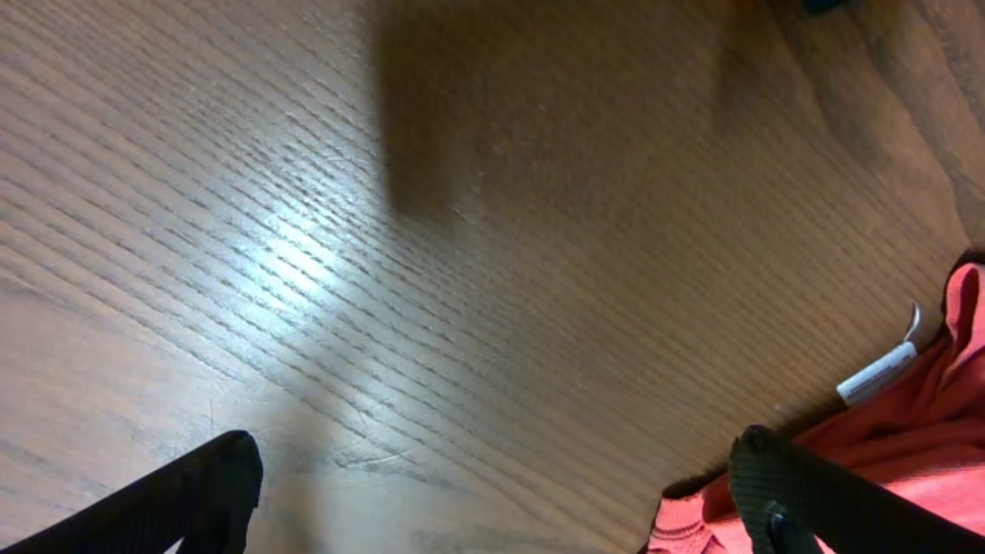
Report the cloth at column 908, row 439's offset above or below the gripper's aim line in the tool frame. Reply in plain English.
The gripper's vertical error to the cloth at column 908, row 439, expressed in its own frame, is 7.2 centimetres down.
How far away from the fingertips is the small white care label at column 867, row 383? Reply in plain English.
It's 18.0 centimetres.
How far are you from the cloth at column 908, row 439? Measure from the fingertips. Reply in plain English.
It measures 19.6 centimetres.
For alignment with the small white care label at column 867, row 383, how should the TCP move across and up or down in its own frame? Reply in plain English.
Move the gripper 14.8 centimetres to the right and 5.2 centimetres down.
